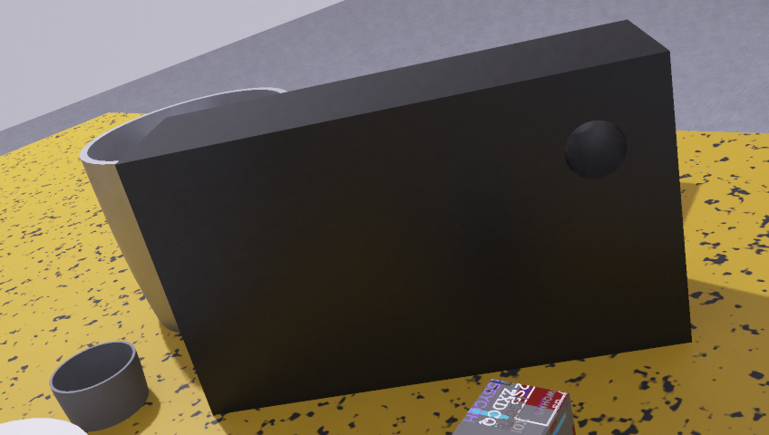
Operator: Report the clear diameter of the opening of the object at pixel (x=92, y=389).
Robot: ~3.7 cm
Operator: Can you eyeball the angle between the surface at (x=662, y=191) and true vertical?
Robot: ~0 deg
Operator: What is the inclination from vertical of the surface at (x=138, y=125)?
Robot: ~1 deg
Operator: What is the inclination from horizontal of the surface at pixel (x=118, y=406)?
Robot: ~85 deg
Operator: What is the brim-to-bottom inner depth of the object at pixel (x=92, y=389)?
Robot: ~1.8 cm
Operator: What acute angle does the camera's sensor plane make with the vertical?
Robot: ~23 deg
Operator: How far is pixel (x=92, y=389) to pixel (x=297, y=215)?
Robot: ~12.8 cm
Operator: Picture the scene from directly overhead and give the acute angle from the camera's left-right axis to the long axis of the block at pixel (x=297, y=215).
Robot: ~3 deg
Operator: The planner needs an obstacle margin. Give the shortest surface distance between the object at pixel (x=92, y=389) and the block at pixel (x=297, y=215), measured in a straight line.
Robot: ~3.7 cm
